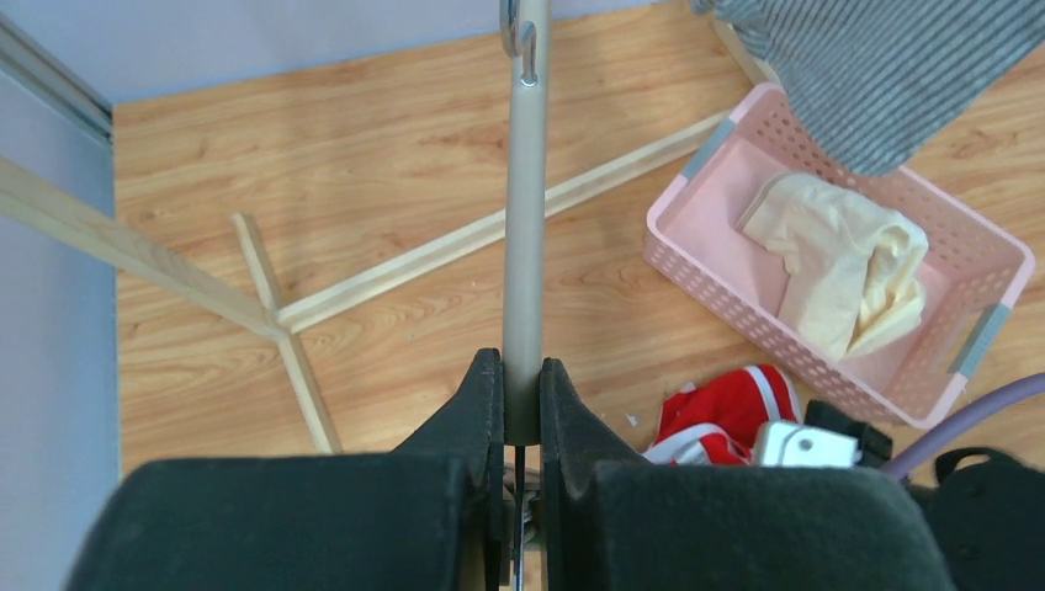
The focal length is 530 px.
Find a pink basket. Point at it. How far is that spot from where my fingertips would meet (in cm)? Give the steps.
Where the fingertips would meet: pixel (529, 367), depth ≈ 14.9 cm
Pink basket: pixel (897, 384), depth ≈ 49.9 cm
Ahead = object depth − fingertip depth = 49.9 − 14.9 = 35.0 cm
Right of the fingertips ≈ 34.7 cm
Down from the fingertips ≈ 6.1 cm
Straight-line distance = √(ahead² + right² + down²) = √(35.0² + 34.7² + 6.1²) = 49.7 cm
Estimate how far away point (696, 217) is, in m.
0.566
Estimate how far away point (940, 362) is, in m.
0.467
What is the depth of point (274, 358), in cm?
52.3
